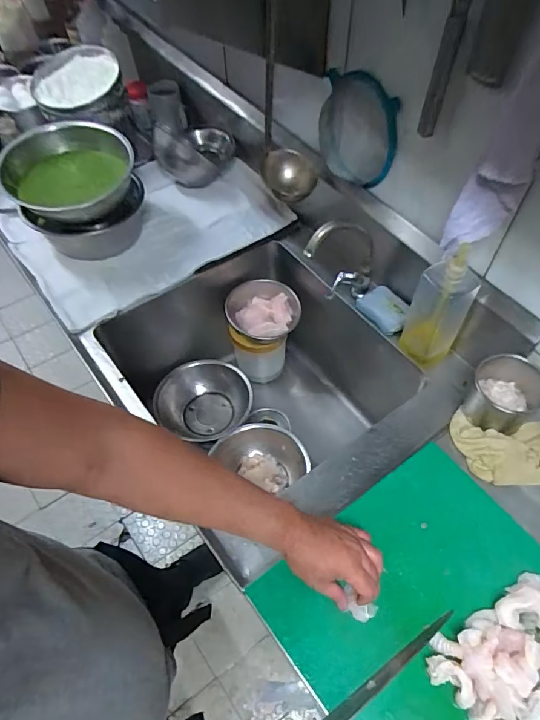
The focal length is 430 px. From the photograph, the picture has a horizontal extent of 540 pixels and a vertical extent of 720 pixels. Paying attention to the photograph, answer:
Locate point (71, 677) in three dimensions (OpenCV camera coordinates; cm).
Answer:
(-14.2, 22.9, 28.9)

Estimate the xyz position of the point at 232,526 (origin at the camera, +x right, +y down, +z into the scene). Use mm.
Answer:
(-43, 201, 495)

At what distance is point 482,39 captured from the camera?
0.679 metres

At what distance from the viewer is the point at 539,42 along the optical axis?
0.580 metres

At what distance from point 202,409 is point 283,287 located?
403 millimetres

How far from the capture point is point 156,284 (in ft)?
3.546

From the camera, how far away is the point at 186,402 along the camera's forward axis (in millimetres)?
1243

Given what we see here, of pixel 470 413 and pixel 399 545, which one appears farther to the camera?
pixel 470 413

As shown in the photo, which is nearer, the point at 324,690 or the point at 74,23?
the point at 324,690

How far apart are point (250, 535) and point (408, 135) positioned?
2.429ft

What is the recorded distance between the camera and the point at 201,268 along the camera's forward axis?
42.86 inches

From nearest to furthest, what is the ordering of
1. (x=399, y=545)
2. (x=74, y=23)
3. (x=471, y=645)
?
(x=471, y=645)
(x=399, y=545)
(x=74, y=23)

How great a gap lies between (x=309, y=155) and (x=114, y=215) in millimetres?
455

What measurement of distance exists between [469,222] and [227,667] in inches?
57.74

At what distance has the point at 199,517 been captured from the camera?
19.23 inches

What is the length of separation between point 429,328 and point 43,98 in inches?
43.72

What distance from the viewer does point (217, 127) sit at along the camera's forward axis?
1319mm

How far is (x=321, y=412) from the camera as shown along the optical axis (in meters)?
1.236

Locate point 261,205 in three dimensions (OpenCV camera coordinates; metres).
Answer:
(-0.012, -0.388, 1.226)

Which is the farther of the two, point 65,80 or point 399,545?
point 65,80

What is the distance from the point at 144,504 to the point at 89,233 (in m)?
0.792

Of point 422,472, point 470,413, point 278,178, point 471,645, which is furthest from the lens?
point 278,178

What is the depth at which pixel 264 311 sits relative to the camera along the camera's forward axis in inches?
46.14
